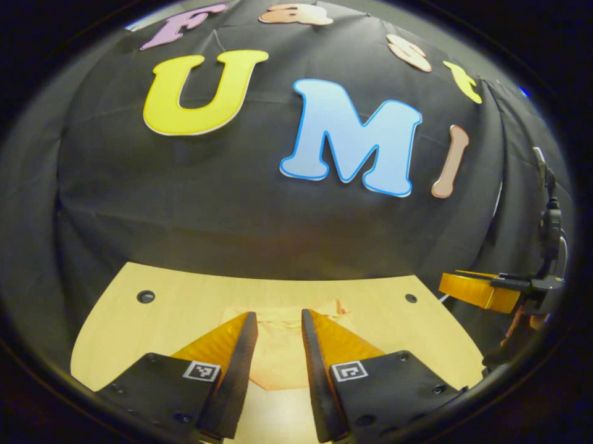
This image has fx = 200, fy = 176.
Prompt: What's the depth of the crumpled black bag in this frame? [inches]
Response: no crumpled black bag in this image

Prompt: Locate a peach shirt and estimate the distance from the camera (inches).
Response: (280, 354), 14.3 inches

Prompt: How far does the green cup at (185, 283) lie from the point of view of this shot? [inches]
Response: not in this picture

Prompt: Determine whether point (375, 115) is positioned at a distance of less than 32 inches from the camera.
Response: yes

